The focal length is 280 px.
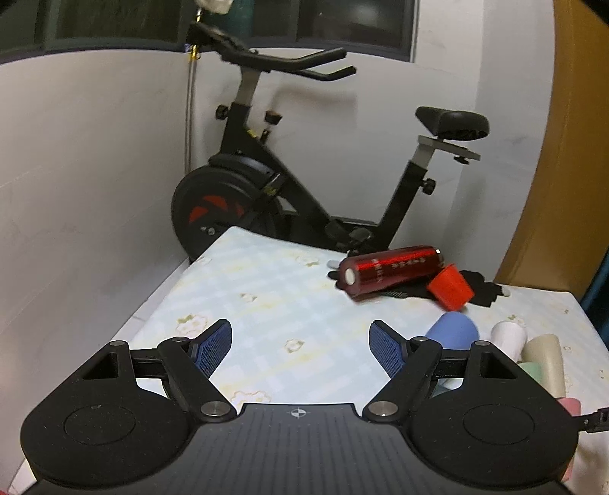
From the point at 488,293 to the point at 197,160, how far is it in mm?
1100

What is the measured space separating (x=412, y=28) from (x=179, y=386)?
1073 mm

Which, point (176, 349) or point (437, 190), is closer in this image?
point (176, 349)

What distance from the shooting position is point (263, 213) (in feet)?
2.81

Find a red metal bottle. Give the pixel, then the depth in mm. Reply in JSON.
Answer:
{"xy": [392, 269], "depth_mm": 420}

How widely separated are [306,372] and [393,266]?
21.1 centimetres

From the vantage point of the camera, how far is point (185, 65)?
0.82 metres

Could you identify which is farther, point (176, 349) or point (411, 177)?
point (411, 177)

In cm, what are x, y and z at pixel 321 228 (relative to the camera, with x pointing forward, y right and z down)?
(79.3, 4.5, -7.6)

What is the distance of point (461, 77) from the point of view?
704 millimetres

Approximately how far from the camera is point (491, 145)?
665 millimetres

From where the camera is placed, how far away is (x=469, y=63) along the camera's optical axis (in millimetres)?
662

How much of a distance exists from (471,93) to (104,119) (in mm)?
1181

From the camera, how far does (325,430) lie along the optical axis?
5.2 centimetres

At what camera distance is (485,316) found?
16.55 inches

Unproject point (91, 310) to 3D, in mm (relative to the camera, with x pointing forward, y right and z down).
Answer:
(700, -690, 176)

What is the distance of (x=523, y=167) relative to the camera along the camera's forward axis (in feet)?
1.58

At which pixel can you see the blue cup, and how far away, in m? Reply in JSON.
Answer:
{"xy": [453, 333], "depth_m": 0.298}

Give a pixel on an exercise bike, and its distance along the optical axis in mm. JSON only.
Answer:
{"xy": [267, 183], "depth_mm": 808}

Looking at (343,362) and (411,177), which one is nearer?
(343,362)
